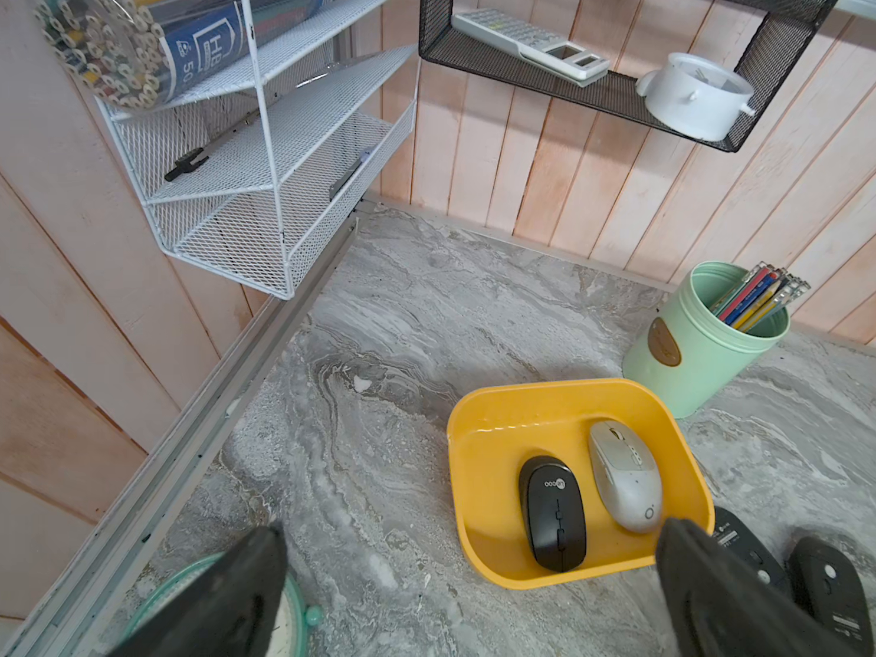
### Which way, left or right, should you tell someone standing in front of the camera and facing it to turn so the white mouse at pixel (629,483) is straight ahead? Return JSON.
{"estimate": "left"}

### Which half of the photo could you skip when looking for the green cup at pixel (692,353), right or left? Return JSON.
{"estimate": "left"}

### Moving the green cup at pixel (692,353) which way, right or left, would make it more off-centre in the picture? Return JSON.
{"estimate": "right"}

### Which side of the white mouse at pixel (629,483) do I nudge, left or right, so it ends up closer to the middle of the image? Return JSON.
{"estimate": "right"}

